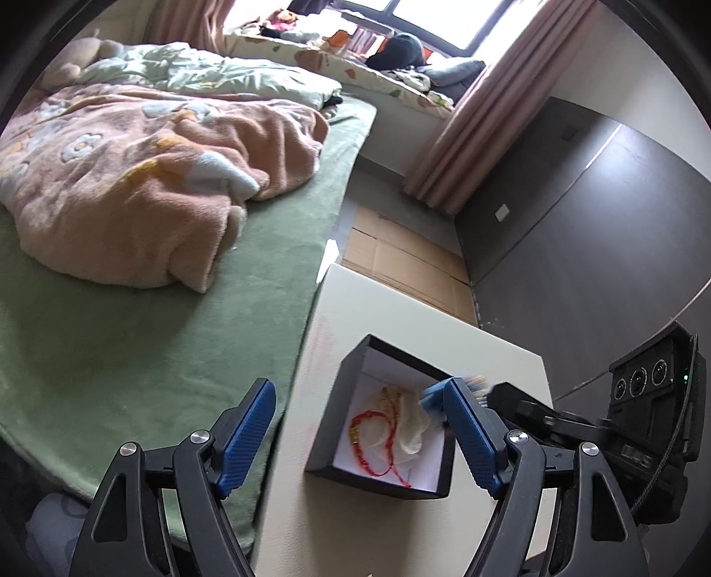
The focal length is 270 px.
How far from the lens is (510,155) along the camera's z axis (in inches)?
50.62

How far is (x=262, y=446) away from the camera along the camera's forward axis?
0.190 meters

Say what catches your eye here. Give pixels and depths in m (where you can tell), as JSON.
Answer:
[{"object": "thin red cord bracelet", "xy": [371, 440]}, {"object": "black square cardboard box", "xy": [381, 415], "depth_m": 0.245}, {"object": "pale matte counter", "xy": [489, 351], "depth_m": 0.382}, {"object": "crumpled cream cloth pouch", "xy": [407, 426], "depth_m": 0.244}]

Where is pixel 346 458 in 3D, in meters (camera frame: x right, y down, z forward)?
(-0.009, 0.128, 0.208)

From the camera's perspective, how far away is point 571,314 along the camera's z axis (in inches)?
27.88

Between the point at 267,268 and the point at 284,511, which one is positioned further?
the point at 267,268

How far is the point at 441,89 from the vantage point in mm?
1259

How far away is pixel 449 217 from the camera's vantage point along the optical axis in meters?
1.767

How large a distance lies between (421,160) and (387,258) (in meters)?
0.759

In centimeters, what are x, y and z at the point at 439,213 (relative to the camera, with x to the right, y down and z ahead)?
(55.5, -64.3, 172.5)

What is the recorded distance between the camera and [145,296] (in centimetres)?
20.5

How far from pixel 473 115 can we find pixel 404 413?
1559 mm

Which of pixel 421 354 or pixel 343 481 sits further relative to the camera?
pixel 421 354

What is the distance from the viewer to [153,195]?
0.171 m

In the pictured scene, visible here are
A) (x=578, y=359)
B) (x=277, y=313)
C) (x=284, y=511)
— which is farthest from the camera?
(x=578, y=359)

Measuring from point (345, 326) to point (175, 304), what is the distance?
0.179m

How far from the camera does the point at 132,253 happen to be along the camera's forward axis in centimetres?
17.7

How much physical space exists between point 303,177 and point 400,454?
0.416 meters
